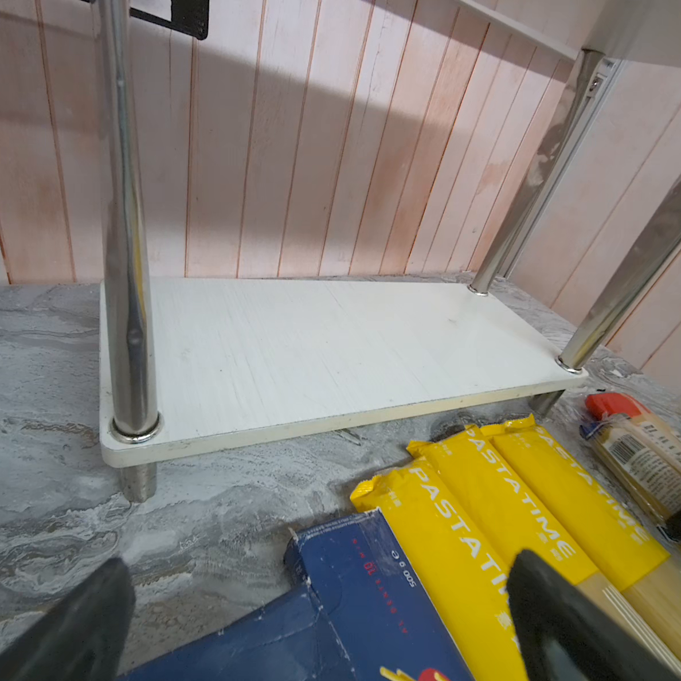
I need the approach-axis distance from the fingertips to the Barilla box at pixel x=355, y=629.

Around 6.0cm to go.

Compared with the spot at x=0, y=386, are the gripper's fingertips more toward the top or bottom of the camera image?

The gripper's fingertips are nearer the bottom of the camera image than the spot at x=0, y=386.

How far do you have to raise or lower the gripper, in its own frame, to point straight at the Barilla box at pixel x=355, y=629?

Moving 13.1cm down aligns it.

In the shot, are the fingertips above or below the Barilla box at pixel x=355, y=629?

The fingertips appear above the Barilla box at pixel x=355, y=629 in the shot.

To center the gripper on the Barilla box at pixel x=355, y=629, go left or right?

Right for the Barilla box at pixel x=355, y=629.

